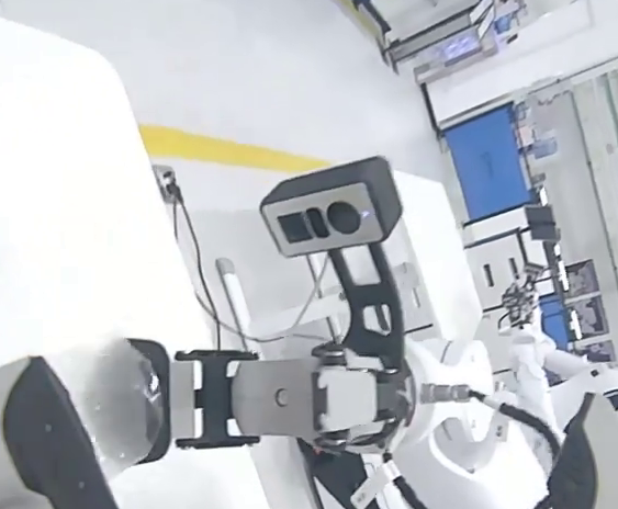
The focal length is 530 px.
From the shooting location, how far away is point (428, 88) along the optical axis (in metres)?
5.77

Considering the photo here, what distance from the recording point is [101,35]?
171.0 centimetres

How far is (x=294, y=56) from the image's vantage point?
3.13m

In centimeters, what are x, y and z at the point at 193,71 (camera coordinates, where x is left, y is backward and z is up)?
(43.2, -214.1, 67.3)

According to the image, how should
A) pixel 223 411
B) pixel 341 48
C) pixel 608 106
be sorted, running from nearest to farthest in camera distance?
pixel 223 411
pixel 341 48
pixel 608 106

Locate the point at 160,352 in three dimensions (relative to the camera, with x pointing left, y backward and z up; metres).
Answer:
(0.070, -0.245, -0.046)

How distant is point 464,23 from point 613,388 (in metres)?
4.52

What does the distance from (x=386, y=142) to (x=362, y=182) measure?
4233 mm

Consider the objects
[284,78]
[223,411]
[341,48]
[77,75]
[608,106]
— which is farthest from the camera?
[608,106]

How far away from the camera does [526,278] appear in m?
2.81

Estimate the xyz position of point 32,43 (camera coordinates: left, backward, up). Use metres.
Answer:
(0.240, -0.495, 0.181)

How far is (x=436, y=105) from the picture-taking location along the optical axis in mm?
5770

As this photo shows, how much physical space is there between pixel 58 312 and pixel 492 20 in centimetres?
564.0

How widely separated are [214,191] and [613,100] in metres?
5.43

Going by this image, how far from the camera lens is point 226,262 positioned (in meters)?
1.81

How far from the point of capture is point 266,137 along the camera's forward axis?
253.8cm

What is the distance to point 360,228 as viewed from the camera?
264 millimetres

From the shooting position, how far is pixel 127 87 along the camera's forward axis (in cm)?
174.6

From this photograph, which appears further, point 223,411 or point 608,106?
point 608,106

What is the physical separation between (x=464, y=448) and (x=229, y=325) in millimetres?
1412

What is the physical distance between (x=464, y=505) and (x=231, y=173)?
6.426ft

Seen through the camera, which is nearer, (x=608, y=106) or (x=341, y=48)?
(x=341, y=48)
